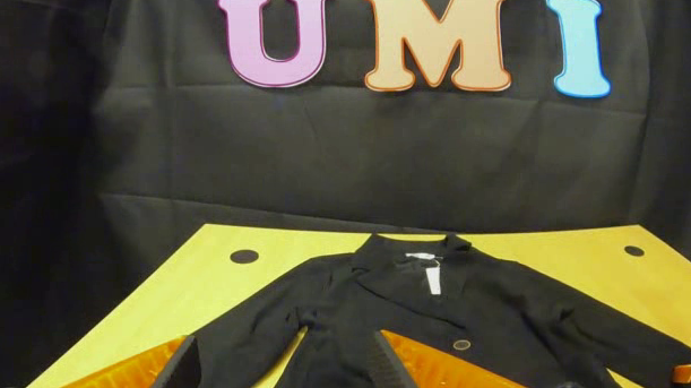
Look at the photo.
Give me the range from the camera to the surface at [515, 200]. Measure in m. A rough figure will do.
0.79 metres
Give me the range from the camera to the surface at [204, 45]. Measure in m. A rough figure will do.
0.77 metres
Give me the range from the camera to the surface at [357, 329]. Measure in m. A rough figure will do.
0.39 metres
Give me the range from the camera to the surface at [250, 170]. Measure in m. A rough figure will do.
0.85 metres
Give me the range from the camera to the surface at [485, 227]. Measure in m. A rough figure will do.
0.82 metres
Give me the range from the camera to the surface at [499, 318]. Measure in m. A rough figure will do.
0.39 metres
